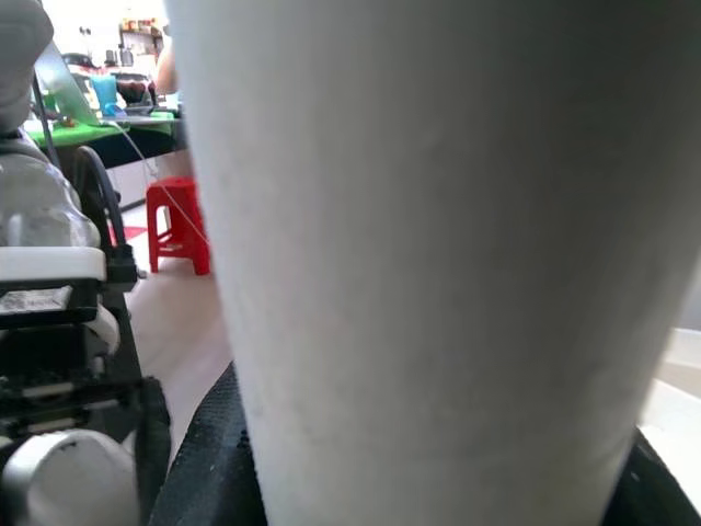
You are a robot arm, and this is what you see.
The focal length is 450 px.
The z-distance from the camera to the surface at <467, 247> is 1.7 inches.
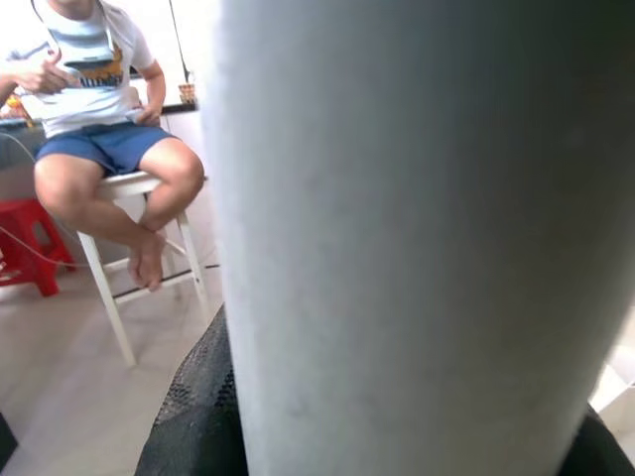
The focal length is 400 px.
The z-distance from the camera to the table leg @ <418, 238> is 1.8 inches.
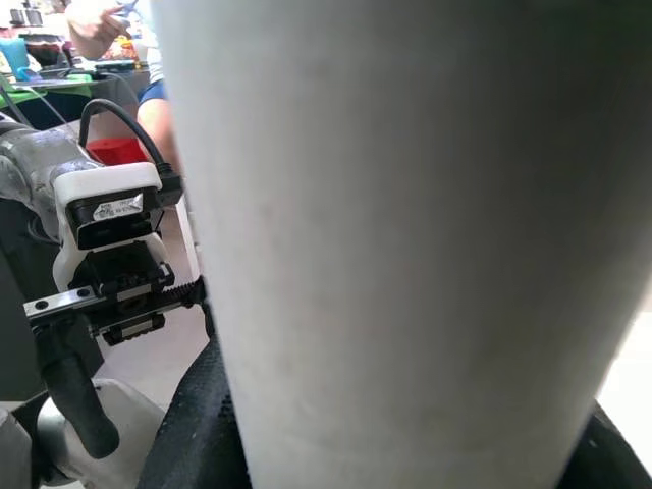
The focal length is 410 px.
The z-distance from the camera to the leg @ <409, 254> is 1.8 inches.
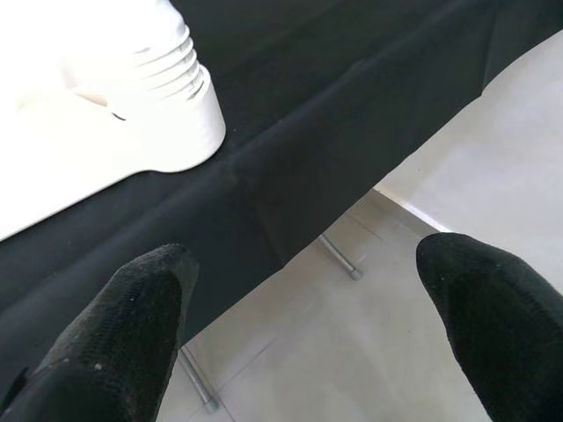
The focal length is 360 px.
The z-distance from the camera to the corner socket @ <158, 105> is 7.6 inches.
